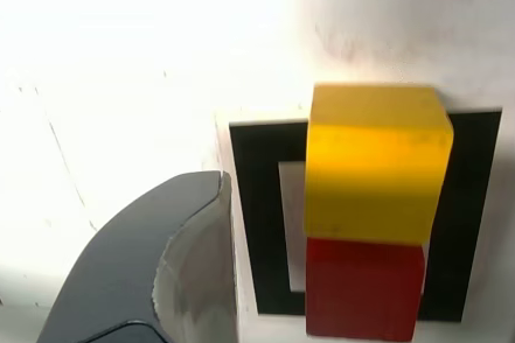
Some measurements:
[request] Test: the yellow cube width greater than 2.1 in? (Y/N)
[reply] N
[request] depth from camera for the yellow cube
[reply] approximately 4.8 in
